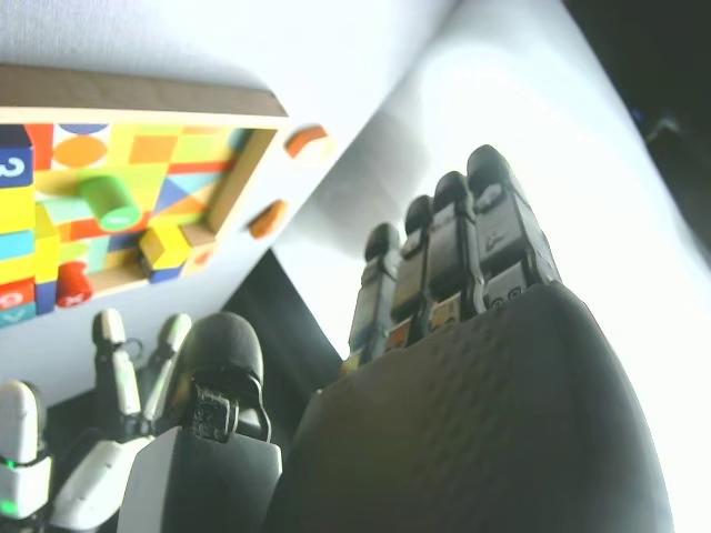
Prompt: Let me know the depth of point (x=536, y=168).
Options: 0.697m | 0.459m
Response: 0.459m

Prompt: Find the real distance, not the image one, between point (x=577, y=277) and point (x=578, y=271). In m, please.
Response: 0.008m

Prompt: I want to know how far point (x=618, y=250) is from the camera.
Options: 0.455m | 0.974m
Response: 0.455m

